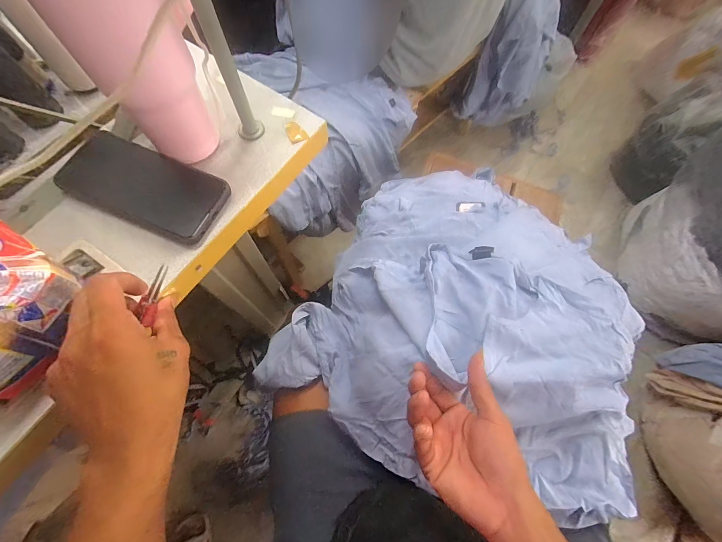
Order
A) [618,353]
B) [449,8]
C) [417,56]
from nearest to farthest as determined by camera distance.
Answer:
1. [618,353]
2. [449,8]
3. [417,56]

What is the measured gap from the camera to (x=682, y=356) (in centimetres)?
88.2

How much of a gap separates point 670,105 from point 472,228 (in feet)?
4.018

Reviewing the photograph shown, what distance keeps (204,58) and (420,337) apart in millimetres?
362

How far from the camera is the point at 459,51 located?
72.2 centimetres

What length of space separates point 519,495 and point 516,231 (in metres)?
0.333

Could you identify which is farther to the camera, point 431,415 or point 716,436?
point 716,436

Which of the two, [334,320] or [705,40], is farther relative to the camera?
[705,40]

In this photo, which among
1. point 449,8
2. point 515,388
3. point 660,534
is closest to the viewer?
point 515,388

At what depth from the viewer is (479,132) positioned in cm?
134.6

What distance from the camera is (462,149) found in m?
1.367

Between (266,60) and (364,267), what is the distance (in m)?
0.579

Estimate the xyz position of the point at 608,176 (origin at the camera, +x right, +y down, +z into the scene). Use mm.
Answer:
(992, -379, 1250)

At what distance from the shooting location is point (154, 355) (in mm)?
247

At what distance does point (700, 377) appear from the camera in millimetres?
818

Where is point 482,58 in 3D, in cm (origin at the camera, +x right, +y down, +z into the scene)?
(34.5, -60.2, 89.3)

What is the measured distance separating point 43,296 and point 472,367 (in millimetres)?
374

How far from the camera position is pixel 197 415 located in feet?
2.842

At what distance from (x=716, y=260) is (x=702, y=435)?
1.489ft

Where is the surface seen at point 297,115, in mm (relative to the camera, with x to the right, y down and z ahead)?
(-77, -189, 385)

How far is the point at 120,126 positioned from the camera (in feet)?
1.178

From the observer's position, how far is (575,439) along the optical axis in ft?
1.302

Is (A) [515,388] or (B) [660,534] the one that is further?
(B) [660,534]
